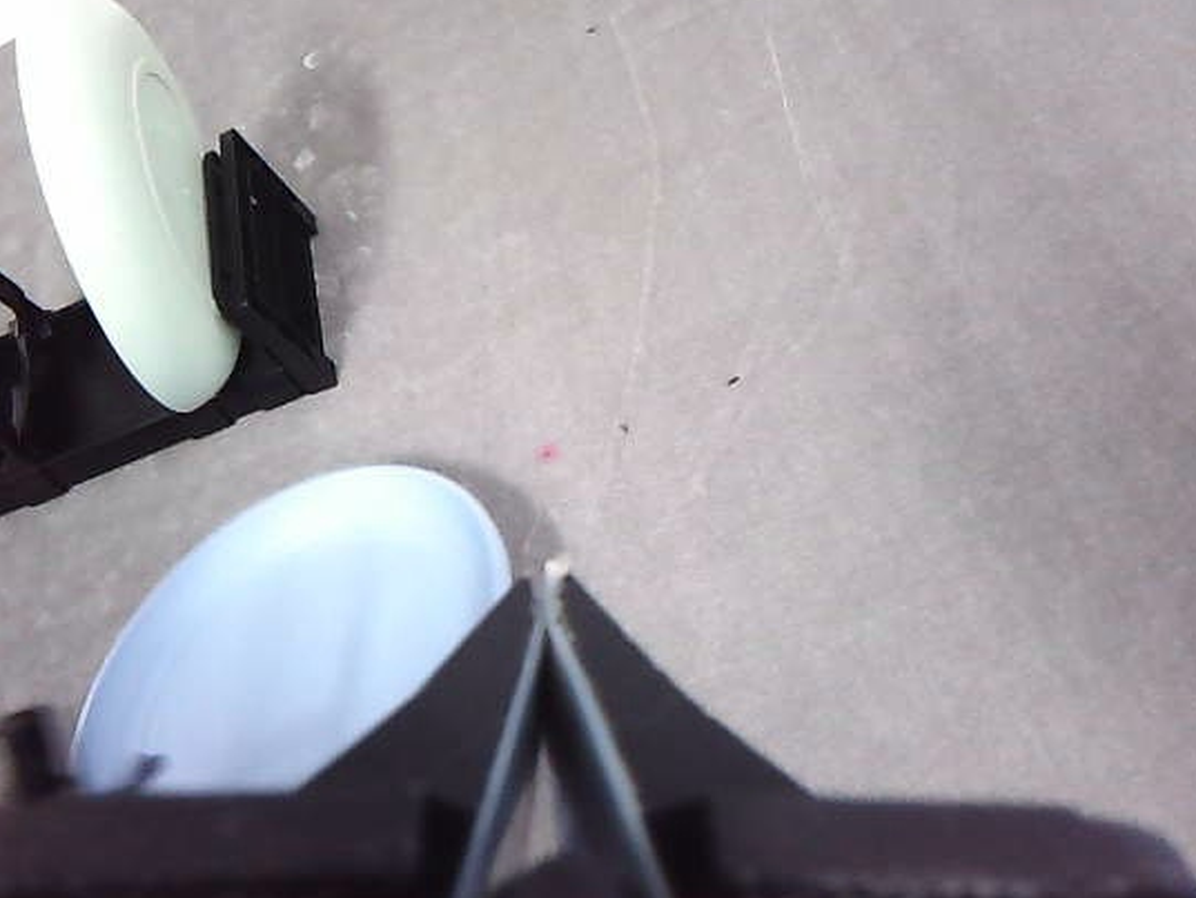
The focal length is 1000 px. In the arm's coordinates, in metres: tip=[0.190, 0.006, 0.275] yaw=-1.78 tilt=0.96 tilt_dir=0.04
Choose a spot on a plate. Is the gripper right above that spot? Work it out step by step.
Plate: at (288, 645)
Going straight down, the gripper lands at: (790, 861)
Error right in the image: about -0.214 m
Error up in the image: about 0.098 m
Image right, in the arm's axes = (cos(yaw), sin(yaw)) = (cos(-1.78), sin(-1.78)) = (-0.208, -0.978)
Image up, in the arm's axes = (-sin(yaw), cos(yaw)) = (0.978, -0.208)
Move = error right * image right + error up * image up = -0.214 * (-0.208, -0.978) + 0.098 * (0.978, -0.208) = (0.140, 0.189) m
New position = tip + move = (0.190, 0.006) + (0.140, 0.189) = (0.330, 0.195) m
Distance to move = sqrt(0.140^2 + 0.189^2) = 0.235 m
Lined up (within 0.02 m)? 0.235 >= 0.02, so no
